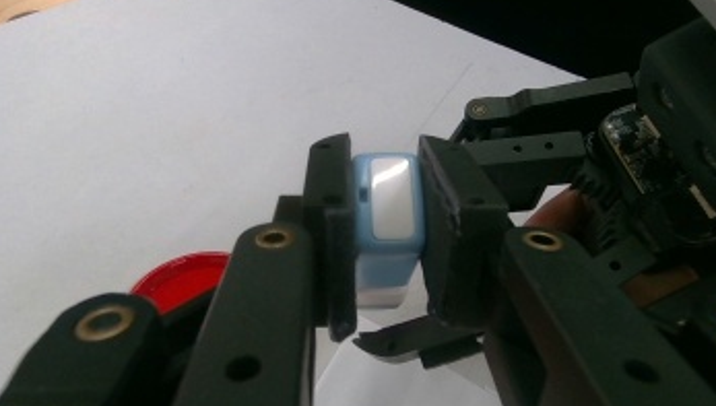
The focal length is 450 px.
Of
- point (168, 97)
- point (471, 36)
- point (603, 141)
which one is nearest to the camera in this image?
point (603, 141)

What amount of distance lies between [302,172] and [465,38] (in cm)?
26.4

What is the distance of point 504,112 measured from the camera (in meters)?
0.162

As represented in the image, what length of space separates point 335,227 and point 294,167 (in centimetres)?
19.7

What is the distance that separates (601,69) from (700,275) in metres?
0.601

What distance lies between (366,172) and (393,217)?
0.046ft

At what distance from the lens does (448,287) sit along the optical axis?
3.60 inches

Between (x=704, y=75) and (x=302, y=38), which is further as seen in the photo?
(x=302, y=38)

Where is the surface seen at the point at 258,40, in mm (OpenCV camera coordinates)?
(-82, -134, 370)

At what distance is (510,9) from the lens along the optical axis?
0.596 meters

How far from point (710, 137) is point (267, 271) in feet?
0.392

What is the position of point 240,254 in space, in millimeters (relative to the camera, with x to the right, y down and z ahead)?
(-20, 9, 75)

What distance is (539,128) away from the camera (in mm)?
163

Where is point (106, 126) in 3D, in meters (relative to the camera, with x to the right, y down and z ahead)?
(-0.154, -0.046, 0.271)

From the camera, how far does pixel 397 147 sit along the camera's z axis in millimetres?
314

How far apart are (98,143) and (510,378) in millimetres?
266

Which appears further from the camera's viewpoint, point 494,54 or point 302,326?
point 494,54

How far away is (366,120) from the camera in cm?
32.7

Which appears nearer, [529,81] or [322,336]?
[322,336]

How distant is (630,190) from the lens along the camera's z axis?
13.9 cm

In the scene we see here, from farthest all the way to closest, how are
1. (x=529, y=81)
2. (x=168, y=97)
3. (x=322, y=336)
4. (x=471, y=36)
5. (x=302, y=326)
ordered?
1. (x=471, y=36)
2. (x=529, y=81)
3. (x=168, y=97)
4. (x=322, y=336)
5. (x=302, y=326)

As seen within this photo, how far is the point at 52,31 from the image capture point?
322mm

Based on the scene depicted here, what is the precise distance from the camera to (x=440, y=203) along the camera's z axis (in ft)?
0.316
